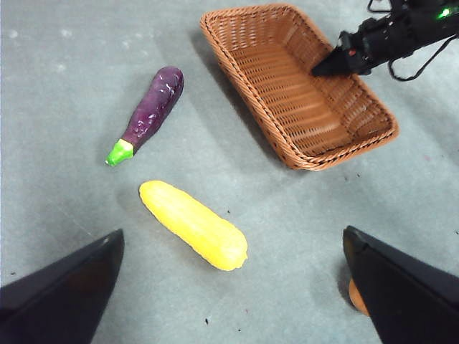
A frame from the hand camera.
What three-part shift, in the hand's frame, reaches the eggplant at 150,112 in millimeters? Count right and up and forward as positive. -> (-102, +3, +279)
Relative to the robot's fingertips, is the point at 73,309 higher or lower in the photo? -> lower
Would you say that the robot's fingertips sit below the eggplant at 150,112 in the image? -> yes
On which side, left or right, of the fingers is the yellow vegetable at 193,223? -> left
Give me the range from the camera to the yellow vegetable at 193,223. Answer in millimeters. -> 328
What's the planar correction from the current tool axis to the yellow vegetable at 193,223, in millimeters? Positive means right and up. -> (-41, -91)
